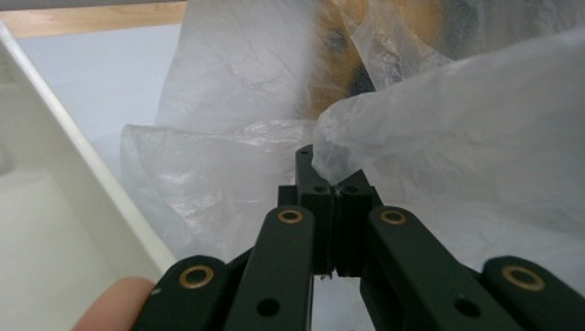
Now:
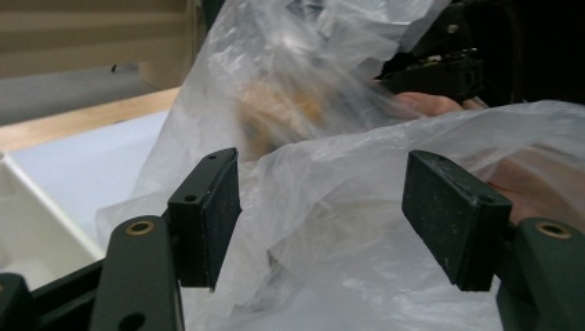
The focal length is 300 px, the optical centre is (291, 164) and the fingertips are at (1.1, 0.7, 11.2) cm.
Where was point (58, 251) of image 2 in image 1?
[66, 163]
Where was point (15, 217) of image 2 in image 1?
[16, 114]
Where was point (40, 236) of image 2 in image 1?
[45, 143]
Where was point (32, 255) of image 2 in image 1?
[38, 163]
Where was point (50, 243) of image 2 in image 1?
[55, 154]
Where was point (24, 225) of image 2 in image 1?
[27, 126]
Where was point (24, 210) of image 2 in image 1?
[25, 106]
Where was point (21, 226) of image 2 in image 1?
[24, 127]
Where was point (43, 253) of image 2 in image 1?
[49, 161]
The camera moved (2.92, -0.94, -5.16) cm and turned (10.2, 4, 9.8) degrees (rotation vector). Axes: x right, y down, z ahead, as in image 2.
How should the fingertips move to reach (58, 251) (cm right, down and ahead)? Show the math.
In image 1: (66, 163)
Lens distortion: small
Without the rotation = (66, 163) rotated by (-10.2, -4, -9.8) degrees = (33, 262)
Disparity in x = 33 - 58 = -25 px
Pixels from centre = 33 - 291 = -258 px
Depth = (focal length * move right - pixels from centre * move ahead) / disparity = (300 * 2.92 - (-258) * (-5.16)) / (-25) = (876 - 1331.28) / (-25) = -455.28 / (-25) = 18.2 cm
Right of the camera ≈ -14.3 cm
Down from the camera ≈ 5.4 cm
From the fingertips = (right, down, depth) - fingertips = (-14.3, 5.4, 18.2) - (1.1, 0.7, 11.2) = (-15.4, 4.7, 7.0) cm
Between the fingers? no
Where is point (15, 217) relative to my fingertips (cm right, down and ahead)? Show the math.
In image 1: (16, 114)
Lens distortion: small
Without the rotation = (16, 114) rotated by (-10.2, -4, -9.8) degrees = (-25, 219)
Disparity in x = -25 - 15 = -40 px
Pixels from centre = -25 - 291 = -316 px
Depth = (focal length * move right - pixels from centre * move ahead) / disparity = (300 * 2.92 - (-316) * (-5.16)) / (-40) = (876 - 1630.56) / (-40) = -754.56 / (-40) = 18.9 cm
Right of the camera = (x - centre x) * depth / focal length = (15 - 291) * 18.9 / 300 = -17.4 cm
Down from the camera = (y - centre y) * depth / focal length = (217 - 164) * 18.9 / 300 = 3.3 cm
From the fingertips = (right, down, depth) - fingertips = (-17.4, 3.3, 18.9) - (1.1, 0.7, 11.2) = (-18.5, 2.6, 7.7) cm
Between the fingers? no
